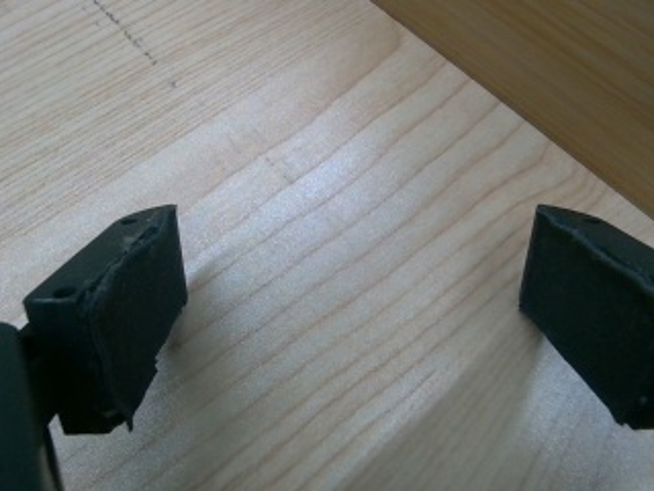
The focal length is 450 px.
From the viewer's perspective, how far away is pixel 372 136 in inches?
4.69

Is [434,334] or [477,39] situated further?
[477,39]

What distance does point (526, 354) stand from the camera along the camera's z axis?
9.6 cm

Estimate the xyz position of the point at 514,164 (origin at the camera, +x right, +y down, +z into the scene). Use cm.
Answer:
(4.9, -2.1, 11.6)

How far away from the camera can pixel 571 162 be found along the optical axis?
0.116 meters

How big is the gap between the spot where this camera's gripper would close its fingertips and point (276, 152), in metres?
0.035

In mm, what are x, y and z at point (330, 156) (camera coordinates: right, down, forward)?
(1, -23, 116)

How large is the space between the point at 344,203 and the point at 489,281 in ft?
0.128

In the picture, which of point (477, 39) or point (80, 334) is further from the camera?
point (477, 39)

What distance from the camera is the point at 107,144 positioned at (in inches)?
4.59

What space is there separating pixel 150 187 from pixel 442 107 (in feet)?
0.267

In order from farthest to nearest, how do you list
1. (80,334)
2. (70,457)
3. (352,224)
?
(352,224) → (70,457) → (80,334)

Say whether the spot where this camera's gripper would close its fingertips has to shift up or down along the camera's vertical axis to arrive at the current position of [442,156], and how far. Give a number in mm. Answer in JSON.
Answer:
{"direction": "up", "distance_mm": 25}

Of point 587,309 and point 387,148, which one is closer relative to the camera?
point 587,309

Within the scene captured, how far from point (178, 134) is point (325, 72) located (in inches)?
1.78

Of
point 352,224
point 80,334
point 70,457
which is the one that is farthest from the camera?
point 352,224

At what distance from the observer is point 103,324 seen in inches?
2.51

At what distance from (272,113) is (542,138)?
0.241 feet

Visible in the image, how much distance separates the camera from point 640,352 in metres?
0.064

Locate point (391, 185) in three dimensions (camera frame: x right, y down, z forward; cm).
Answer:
(1.6, -1.5, 11.3)

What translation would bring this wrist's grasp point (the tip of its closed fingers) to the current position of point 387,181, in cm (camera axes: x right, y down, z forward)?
(0.6, -1.8, 0.2)

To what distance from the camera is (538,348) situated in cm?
9.6

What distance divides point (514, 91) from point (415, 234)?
1.95 inches

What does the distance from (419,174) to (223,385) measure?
69 mm

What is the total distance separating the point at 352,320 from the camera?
0.099 metres

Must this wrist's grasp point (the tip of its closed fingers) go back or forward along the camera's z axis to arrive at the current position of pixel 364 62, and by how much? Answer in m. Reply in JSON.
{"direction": "forward", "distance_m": 0.018}

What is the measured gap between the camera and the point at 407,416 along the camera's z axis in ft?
0.297
